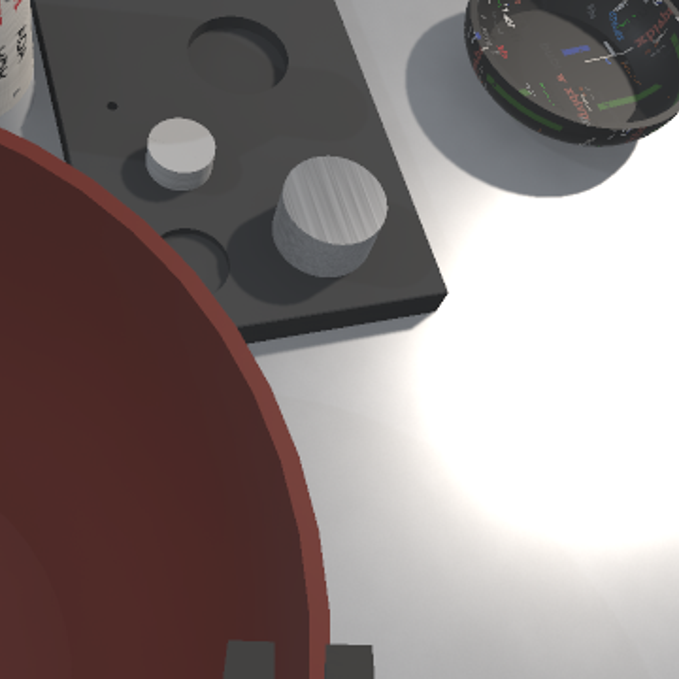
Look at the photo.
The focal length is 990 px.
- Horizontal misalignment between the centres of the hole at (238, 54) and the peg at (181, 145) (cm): 6.0
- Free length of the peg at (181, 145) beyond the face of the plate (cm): 1.1
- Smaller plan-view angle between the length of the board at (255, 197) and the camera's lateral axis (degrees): 73
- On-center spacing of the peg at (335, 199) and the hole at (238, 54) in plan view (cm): 8.7
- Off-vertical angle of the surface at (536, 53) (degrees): 90
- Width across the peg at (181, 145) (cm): 2.4
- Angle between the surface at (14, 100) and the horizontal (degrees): 89
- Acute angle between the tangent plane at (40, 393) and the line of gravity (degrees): 32
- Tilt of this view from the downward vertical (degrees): 30
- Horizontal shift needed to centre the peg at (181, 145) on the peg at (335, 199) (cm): 5.8
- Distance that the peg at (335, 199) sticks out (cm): 2.2
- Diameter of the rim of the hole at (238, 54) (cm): 4.0
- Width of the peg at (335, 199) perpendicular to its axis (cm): 3.7
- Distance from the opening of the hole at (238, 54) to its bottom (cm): 0.6
